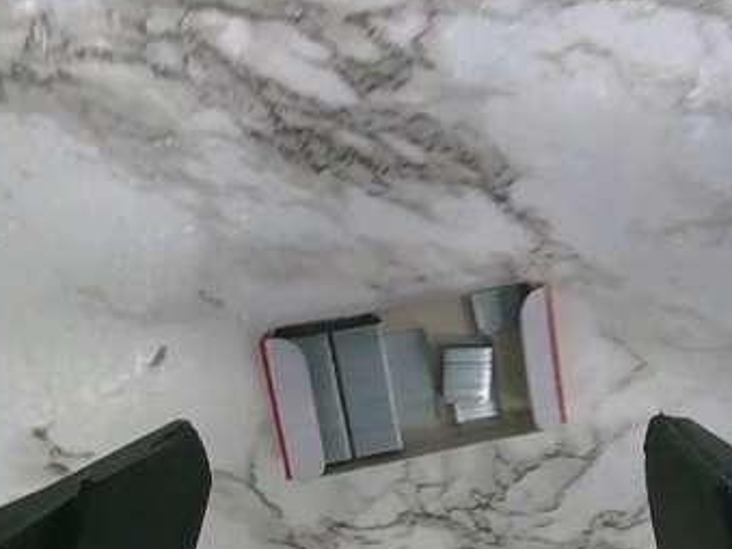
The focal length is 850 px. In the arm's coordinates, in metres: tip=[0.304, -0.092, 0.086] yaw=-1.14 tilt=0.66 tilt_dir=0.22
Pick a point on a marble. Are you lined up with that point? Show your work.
Marble: at (143, 83)
Spot straight below the gripper: (391, 343)
Offset right in the image ~ -0.055 m
Offset up in the image ~ 0.064 m
Image right, in the arm's axes = (cos(yaw), sin(yaw)) = (cos(-1.14), sin(-1.14)) = (0.418, -0.909)
Image up, in the arm's axes = (-sin(yaw), cos(yaw)) = (0.909, 0.418)
Move = offset right * image right + offset up * image up = -0.055 * (0.418, -0.909) + 0.064 * (0.909, 0.418) = (0.035, 0.077) m
New position = tip + move = (0.304, -0.092) + (0.035, 0.077) = (0.339, -0.015) m
Distance to move = sqrt(0.035**2 + 0.077**2) = 0.085 m
Lined up (within 0.02 m)? 0.085 >= 0.02, so no
